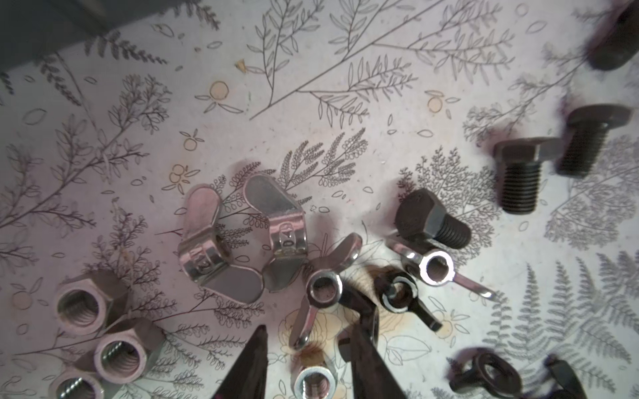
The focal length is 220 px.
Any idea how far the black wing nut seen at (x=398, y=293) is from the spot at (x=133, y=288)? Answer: roughly 0.137 m
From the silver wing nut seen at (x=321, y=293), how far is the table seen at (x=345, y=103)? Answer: roughly 0.086 m
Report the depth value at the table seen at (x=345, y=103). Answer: roughly 0.111 m
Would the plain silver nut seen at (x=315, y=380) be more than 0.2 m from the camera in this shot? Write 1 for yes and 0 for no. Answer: 0
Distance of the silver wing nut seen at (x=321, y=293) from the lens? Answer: roughly 0.102 m
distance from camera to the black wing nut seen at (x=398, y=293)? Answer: roughly 0.121 m
